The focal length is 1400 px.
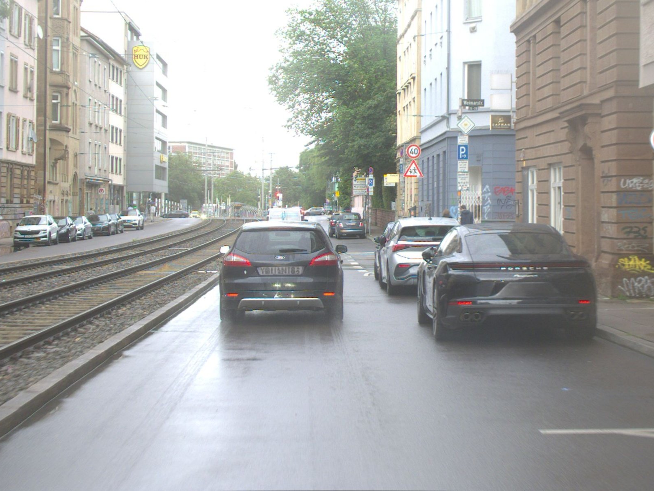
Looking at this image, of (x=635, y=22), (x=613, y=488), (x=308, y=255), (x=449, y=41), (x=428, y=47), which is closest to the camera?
(x=613, y=488)

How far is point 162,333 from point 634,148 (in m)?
10.9

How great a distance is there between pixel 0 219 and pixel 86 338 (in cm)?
5855

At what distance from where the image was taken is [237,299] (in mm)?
19299

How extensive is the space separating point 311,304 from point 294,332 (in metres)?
0.61

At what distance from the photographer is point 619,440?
372 inches

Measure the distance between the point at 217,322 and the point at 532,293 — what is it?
5.43 meters

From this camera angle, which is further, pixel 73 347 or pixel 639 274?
pixel 639 274

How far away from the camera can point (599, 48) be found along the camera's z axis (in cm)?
2915

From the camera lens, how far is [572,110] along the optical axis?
31584mm

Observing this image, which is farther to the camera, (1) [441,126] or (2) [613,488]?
(1) [441,126]

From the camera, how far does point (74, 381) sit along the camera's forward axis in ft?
40.3

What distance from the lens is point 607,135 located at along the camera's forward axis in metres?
27.2

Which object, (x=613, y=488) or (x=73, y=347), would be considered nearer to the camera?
(x=613, y=488)

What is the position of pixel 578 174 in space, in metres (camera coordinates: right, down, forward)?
(5.60, -1.58, 31.17)

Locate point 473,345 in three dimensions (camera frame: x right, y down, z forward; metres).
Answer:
(1.71, 1.15, 16.29)

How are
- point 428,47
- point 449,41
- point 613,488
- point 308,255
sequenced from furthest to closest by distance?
point 428,47 → point 449,41 → point 308,255 → point 613,488

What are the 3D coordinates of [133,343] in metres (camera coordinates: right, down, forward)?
(-2.22, 1.11, 16.08)

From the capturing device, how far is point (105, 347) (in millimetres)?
15017

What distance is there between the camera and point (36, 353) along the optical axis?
49.9ft

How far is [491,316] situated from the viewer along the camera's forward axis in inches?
639

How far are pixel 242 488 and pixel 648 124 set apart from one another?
63.5 ft

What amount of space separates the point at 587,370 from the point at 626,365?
17.0 inches
